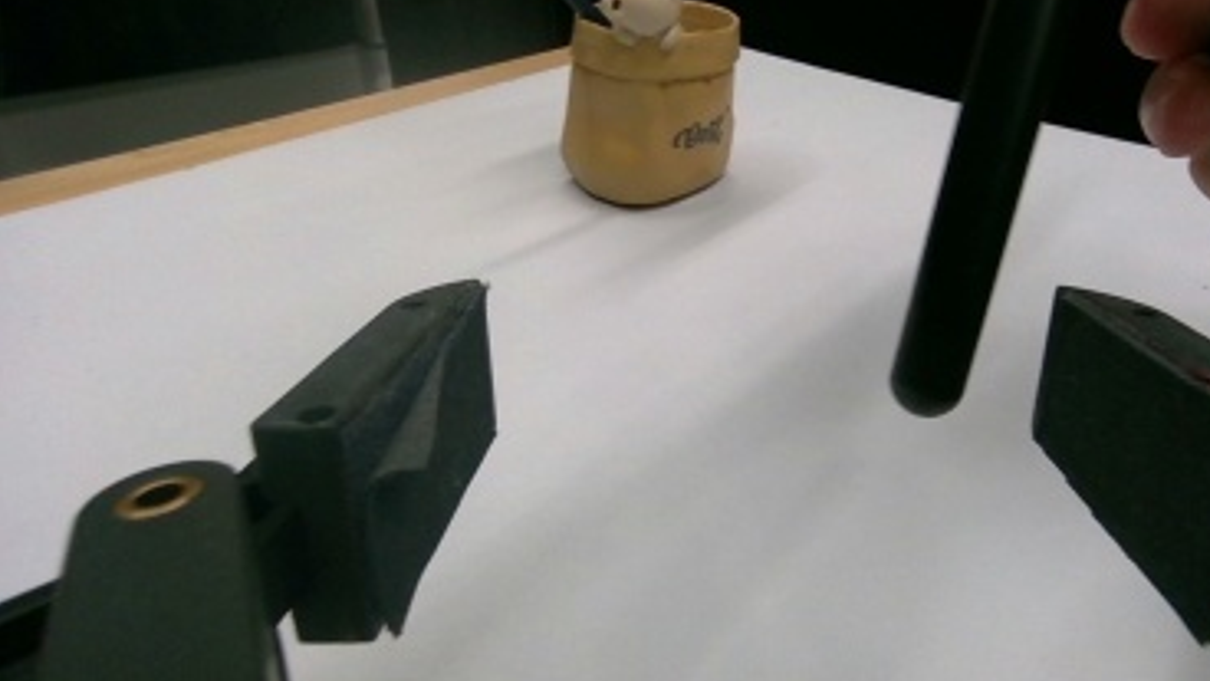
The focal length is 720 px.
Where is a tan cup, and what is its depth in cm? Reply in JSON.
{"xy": [649, 123], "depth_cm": 30.9}
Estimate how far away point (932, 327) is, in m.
0.105
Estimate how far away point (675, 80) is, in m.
0.303
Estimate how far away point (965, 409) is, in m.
0.231
